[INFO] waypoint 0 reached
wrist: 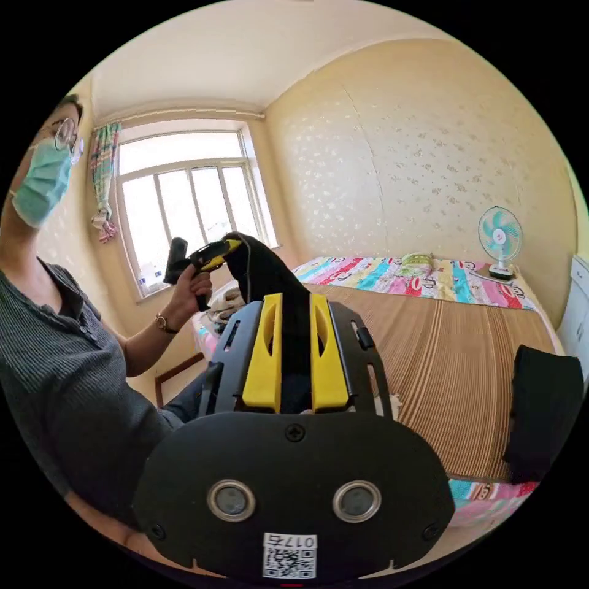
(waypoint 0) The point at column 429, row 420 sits 0.3 meters from the camera.
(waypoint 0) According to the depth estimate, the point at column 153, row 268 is 1.4 meters from the camera.
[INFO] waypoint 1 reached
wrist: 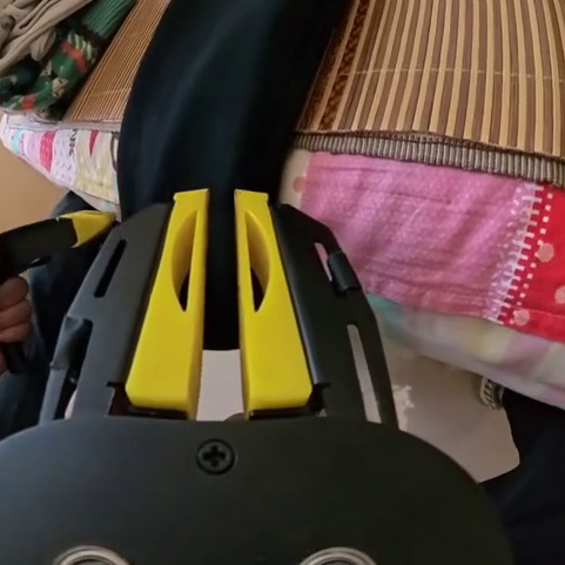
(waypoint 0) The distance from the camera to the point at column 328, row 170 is 1.5 meters.
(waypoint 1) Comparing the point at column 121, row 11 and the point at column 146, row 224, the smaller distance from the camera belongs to the point at column 146, row 224.
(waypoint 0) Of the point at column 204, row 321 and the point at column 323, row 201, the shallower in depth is the point at column 204, row 321.
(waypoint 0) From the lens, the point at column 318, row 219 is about 1.8 meters away.
